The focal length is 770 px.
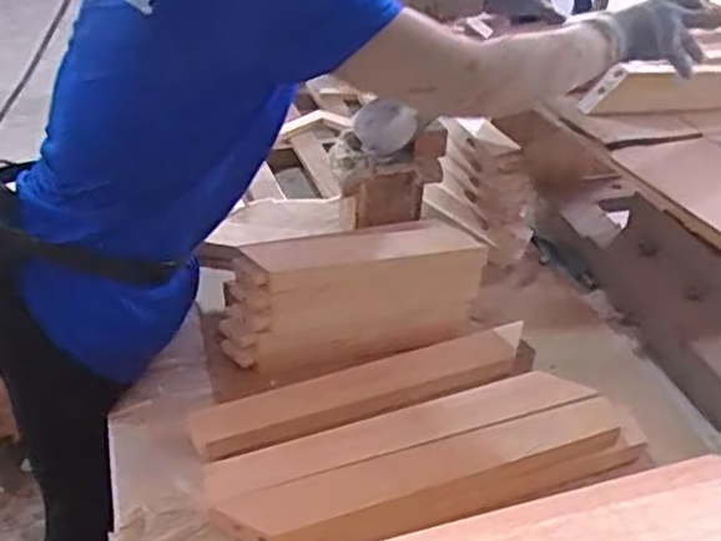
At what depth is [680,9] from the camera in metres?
0.89

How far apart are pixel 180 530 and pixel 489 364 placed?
1.341 ft

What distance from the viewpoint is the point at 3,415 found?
4.978ft

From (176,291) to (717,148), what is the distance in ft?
2.21

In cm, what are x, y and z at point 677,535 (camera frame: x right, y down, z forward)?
(19.9, 16.6, 48.0)

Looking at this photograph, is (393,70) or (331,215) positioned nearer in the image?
(393,70)

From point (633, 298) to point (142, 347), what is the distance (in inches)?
26.36

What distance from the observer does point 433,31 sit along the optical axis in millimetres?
706

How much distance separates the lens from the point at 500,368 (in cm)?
94.3

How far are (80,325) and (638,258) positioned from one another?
2.535 feet

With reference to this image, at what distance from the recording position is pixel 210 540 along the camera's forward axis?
0.75 metres

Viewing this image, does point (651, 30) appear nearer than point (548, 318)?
Yes

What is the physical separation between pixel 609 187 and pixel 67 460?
3.071 feet

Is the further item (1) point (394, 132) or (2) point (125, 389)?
(1) point (394, 132)

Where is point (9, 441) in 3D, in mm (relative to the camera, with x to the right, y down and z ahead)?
(-721, 352, 1572)

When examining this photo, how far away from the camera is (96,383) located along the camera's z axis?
915mm

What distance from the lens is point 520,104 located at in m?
0.81

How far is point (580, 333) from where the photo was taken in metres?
1.03

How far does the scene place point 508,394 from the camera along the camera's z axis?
0.85 m

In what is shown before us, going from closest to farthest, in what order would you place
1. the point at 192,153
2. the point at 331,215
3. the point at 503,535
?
1. the point at 503,535
2. the point at 192,153
3. the point at 331,215

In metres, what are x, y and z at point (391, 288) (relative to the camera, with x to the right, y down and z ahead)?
(0.037, 0.022, 0.928)

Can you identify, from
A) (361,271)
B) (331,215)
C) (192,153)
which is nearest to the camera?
(192,153)

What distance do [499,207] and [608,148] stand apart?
252mm
